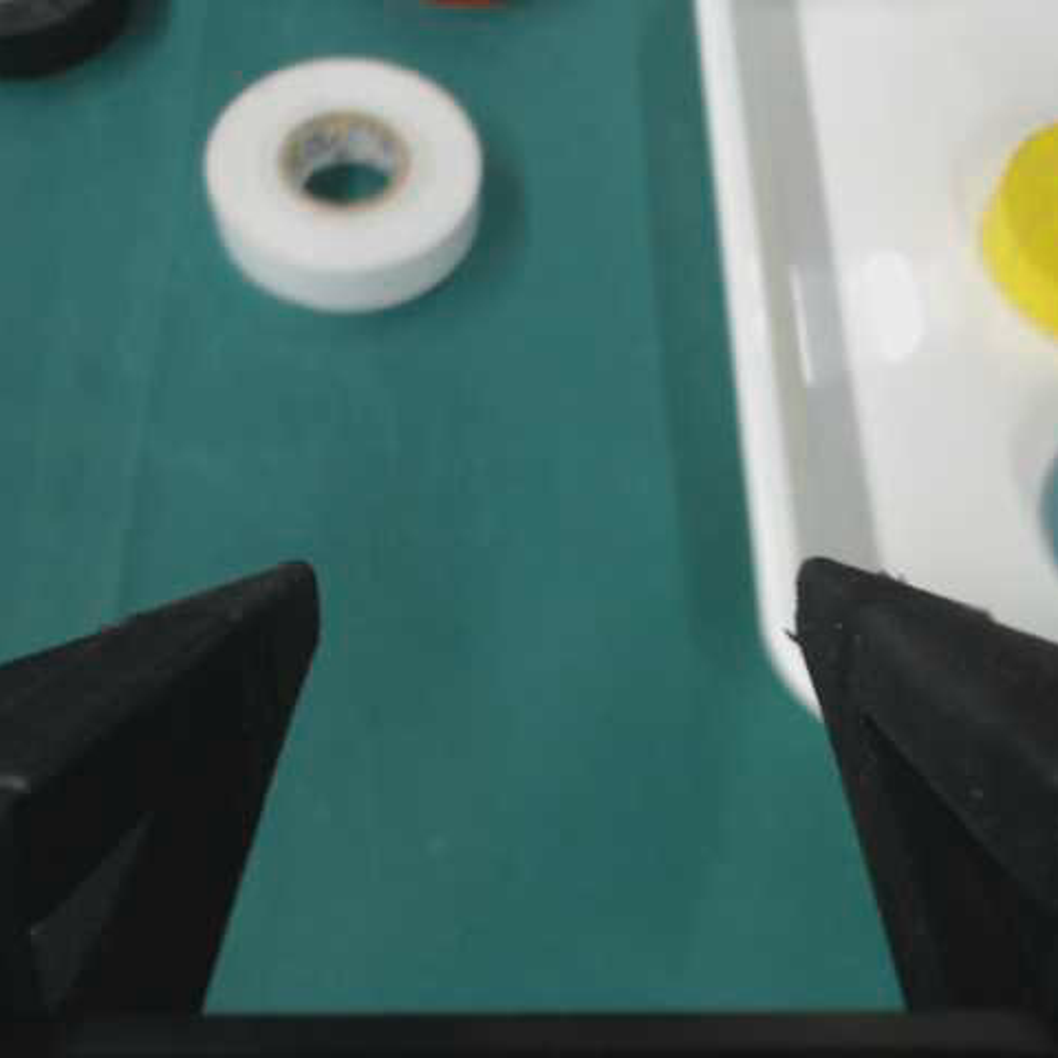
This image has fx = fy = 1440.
How wide does the white tape at pixel (x=358, y=254) measure (cm)? Reply in plain English. That'd be about 7.3 centimeters.
From the camera, how far is the white tape at pixel (x=358, y=254) (cm)? Reply in plain English. It's roughly 38.1 centimeters from the lens.
